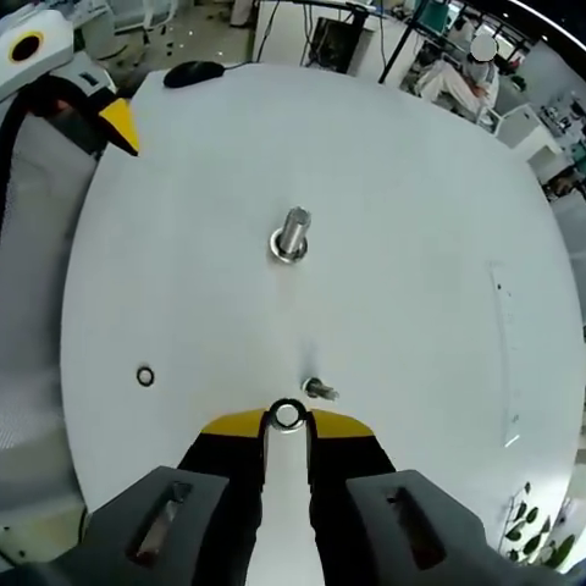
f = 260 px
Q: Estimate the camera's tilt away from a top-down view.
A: 19°
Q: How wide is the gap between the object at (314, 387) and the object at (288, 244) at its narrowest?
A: 0.103 metres
